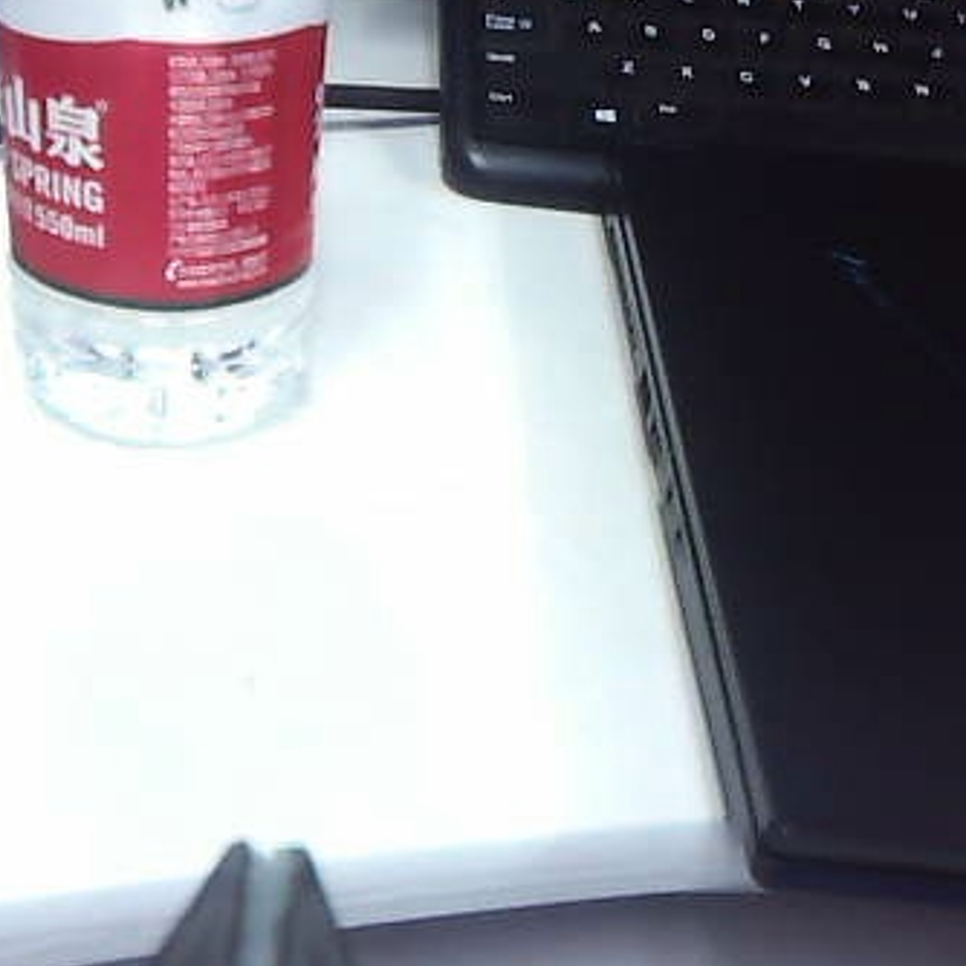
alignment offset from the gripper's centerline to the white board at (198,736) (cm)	left: 2.3, down: 7.9
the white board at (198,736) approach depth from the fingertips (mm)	88
